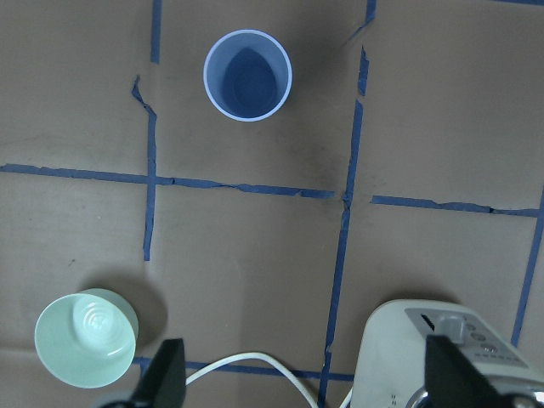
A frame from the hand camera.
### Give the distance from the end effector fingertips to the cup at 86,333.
0.441 metres

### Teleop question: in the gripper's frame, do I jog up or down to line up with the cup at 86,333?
down

